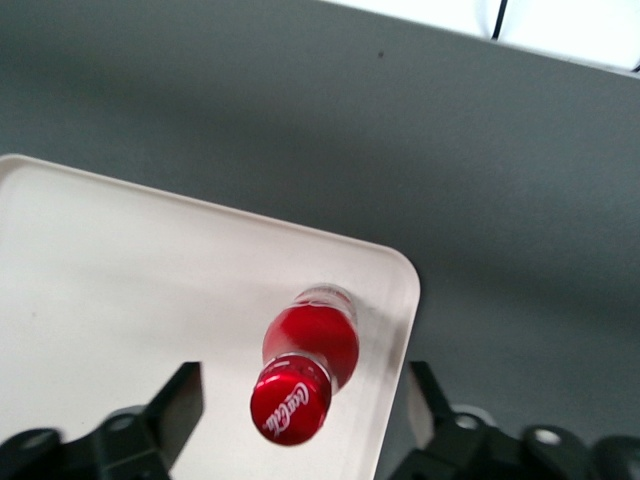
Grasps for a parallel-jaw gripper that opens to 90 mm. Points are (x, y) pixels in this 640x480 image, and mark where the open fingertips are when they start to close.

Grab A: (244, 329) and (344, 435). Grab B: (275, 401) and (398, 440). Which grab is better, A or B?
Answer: A

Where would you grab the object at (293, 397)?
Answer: [[240, 365], [352, 398]]

